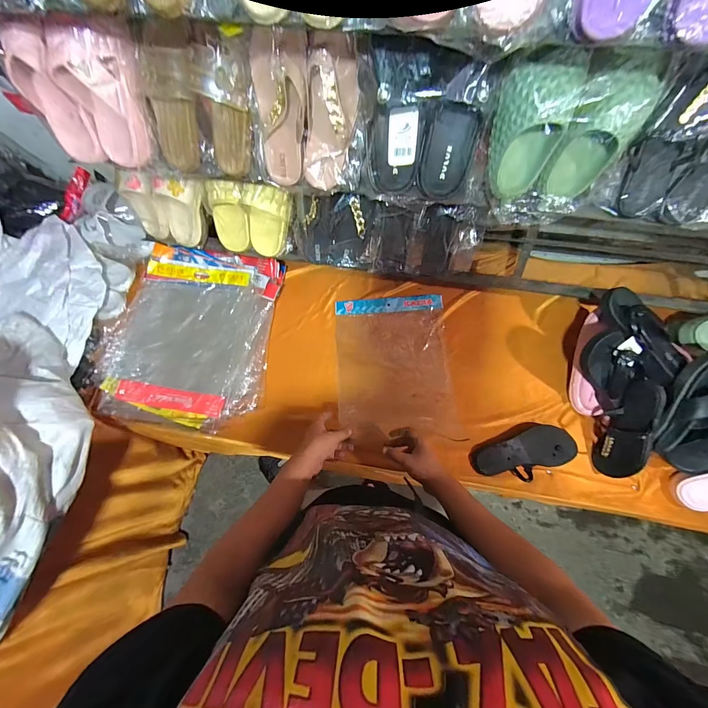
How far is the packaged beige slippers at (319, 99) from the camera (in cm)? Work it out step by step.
Opposite edges: (319, 30), (319, 191)
True size across the view ~ 26.5 cm
Apparent size = 191 - 30 = 161 px
Focal length ~ 330 px
Distance from the camera = focal length * true size / apparent size = 330 * 26.5 / 161 = 54.3 cm
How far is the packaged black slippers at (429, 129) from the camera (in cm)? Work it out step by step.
Opposite edges: (425, 39), (425, 204)
True size across the view ~ 26.1 cm
Apparent size = 204 - 39 = 165 px
Distance from the camera = focal length * true size / apparent size = 330 * 26.1 / 165 = 52.2 cm
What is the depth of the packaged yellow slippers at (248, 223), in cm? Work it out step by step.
Opposite edges: (207, 208), (292, 208)
True size across the view ~ 20.4 cm
Apparent size = 292 - 207 = 85 px
Distance from the camera = focal length * true size / apparent size = 330 * 20.4 / 85 = 79.2 cm
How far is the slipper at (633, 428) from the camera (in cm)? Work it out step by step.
Opposite edges: (649, 379), (612, 478)
True size across the view ~ 22.9 cm
Apparent size = sqrt((649 - 612)**2 + (478 - 379)**2) = 106 px
Distance from the camera = focal length * true size / apparent size = 330 * 22.9 / 106 = 71.3 cm
